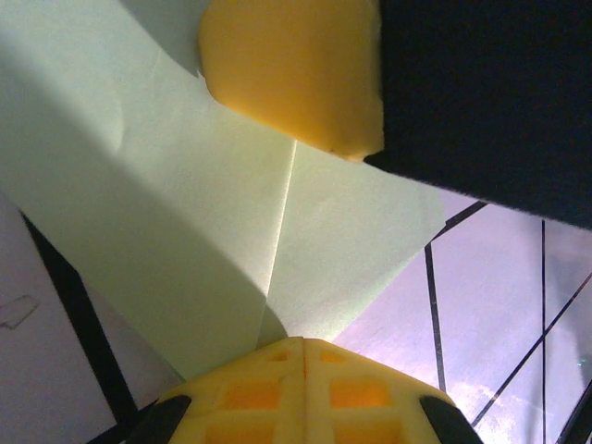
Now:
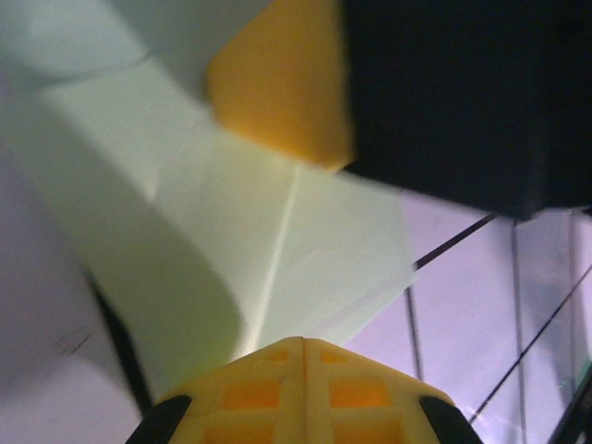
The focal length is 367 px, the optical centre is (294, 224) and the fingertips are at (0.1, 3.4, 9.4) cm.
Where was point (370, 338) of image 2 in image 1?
[385, 311]
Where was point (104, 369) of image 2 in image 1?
[62, 349]
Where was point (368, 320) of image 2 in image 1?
[381, 291]
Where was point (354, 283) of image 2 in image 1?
[367, 249]
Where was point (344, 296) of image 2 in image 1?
[355, 264]
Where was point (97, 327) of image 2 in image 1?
[48, 295]
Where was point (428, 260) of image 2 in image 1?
[449, 227]
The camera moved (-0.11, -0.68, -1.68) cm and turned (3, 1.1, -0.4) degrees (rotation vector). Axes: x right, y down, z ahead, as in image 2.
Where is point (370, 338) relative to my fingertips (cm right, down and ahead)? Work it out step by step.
In image 1: (385, 311)
Lens distortion: small
With the camera's turn undone = (385, 311) rotated by (-3, -1.1, 0.4) degrees = (378, 332)
Disparity in x = 378 - 370 = 8 px, too small to triangulate
Depth by eye ≈ 13.3 cm
Right of the camera = (x - centre x) * depth / focal length = (370 - 294) * 13.3 / 367 = 2.8 cm
Down from the camera = (y - centre y) * depth / focal length = (338 - 224) * 13.3 / 367 = 4.1 cm
Offset = (right, down, depth) - fingertips = (2.8, 4.1, 13.3) - (0.1, 3.4, 9.4) = (2.7, 0.7, 3.9) cm
Between the fingers? no
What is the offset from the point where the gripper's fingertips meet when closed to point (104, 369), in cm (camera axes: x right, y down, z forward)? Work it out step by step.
In image 1: (62, 349)
Lens distortion: small
With the camera's turn undone = (62, 349) rotated by (-3, -1.1, 0.4) degrees = (46, 371)
Disparity in x = 46 - 104 = -58 px
Pixels from centre = 46 - 294 = -248 px
Depth = (focal length * move right - pixels from centre * move ahead) / disparity = (367 * (-0.11) - (-248) * (-1.68)) / (-58) = (-40.37 - 416.64) / (-58) = -457.01 / (-58) = 7.9 cm
Right of the camera = (x - centre x) * depth / focal length = (104 - 294) * 7.9 / 367 = -4.1 cm
Down from the camera = (y - centre y) * depth / focal length = (369 - 224) * 7.9 / 367 = 3.1 cm
Offset = (right, down, depth) - fingertips = (-4.1, 3.1, 7.9) - (0.1, 3.4, 9.4) = (-4.2, -0.3, -1.5) cm
Between the fingers? maybe
